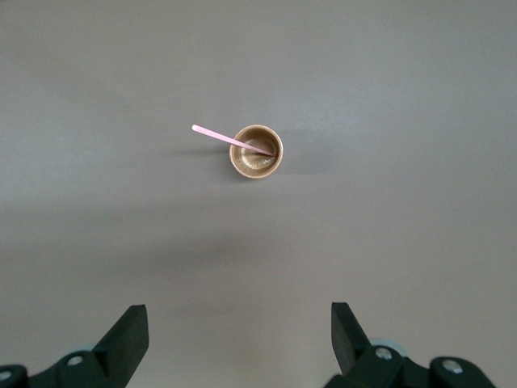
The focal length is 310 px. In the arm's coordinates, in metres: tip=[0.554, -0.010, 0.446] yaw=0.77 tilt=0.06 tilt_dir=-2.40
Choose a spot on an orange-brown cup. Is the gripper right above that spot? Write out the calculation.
Orange-brown cup: pixel (255, 155)
Going straight down, the gripper lands at: (265, 200)
Gap right in the image ≈ -0.017 m
Gap up in the image ≈ 0.085 m
Image right, in the arm's axes = (cos(yaw), sin(yaw)) = (cos(0.77), sin(0.77)) = (0.718, 0.696)
Image up, in the arm's axes = (-sin(yaw), cos(yaw)) = (-0.696, 0.718)
Move = gap right × image right + gap up × image up = -0.017 × (0.718, 0.696) + 0.085 × (-0.696, 0.718) = (-0.071, 0.049) m
Target = tip + move = (0.554, -0.010) + (-0.071, 0.049) = (0.483, 0.039) m
Distance to move = √((-0.071)² + 0.049²) = 0.086 m
Lined up (within 0.02 m)? 0.086 ≥ 0.02, so no
